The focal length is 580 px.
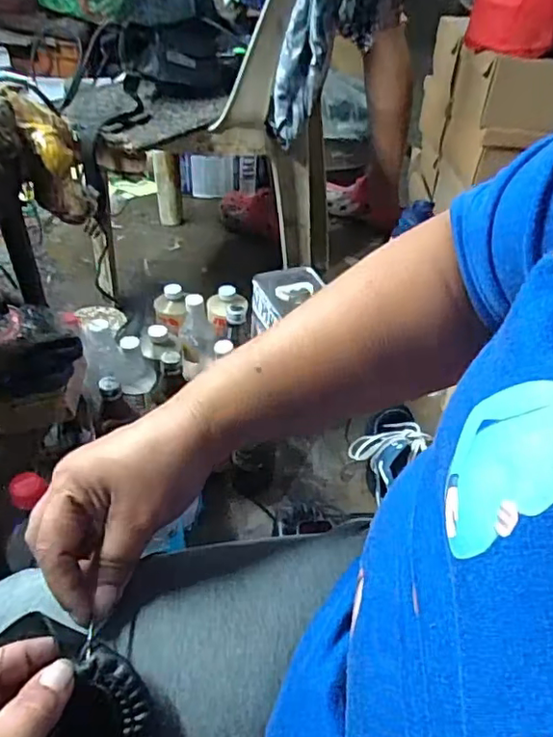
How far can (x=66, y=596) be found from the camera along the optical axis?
28.7 cm

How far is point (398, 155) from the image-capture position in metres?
1.62

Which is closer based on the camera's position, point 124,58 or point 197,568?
point 197,568

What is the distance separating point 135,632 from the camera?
296mm

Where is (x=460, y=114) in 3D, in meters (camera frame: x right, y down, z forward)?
(0.322, -0.434, 1.049)

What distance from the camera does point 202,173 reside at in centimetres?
153.3

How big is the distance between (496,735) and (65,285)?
1.27 metres

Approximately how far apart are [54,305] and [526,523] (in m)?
1.15

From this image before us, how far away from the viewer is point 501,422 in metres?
0.17

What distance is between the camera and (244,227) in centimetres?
150.7

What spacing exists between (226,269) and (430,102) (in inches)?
21.92

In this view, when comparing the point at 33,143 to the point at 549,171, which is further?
the point at 33,143

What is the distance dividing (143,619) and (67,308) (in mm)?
982

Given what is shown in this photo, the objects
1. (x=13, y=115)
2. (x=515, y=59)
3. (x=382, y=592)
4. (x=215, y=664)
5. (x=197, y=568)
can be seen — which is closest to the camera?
(x=382, y=592)

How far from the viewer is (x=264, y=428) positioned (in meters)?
0.33

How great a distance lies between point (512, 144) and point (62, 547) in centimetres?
101.9

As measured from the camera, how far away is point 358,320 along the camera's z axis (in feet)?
1.05

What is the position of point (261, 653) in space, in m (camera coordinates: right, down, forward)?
(-0.007, 0.153, 0.294)

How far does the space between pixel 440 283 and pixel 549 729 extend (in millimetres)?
235

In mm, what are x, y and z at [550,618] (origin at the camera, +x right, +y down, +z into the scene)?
(68, 63, 136)

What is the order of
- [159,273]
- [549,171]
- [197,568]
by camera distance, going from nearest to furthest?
1. [549,171]
2. [197,568]
3. [159,273]

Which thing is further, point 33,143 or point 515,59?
point 515,59

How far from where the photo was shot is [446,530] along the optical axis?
0.18 meters
